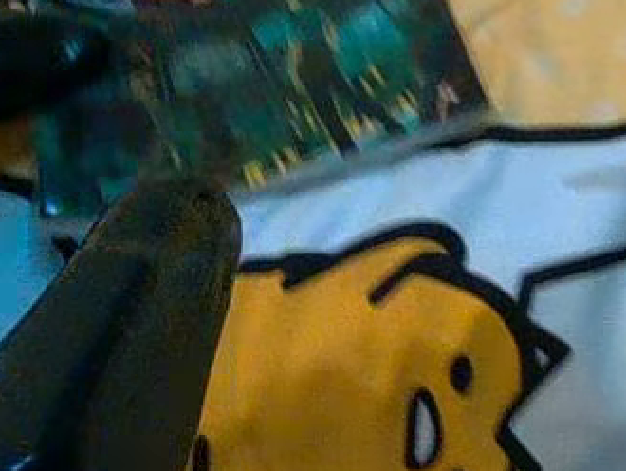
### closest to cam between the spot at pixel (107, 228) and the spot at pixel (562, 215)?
spot at pixel (107, 228)

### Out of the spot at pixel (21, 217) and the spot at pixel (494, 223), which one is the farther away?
spot at pixel (21, 217)

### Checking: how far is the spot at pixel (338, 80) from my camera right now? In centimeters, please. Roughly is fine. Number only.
25

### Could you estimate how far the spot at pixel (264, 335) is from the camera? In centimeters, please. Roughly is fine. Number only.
23

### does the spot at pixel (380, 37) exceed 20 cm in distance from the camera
yes

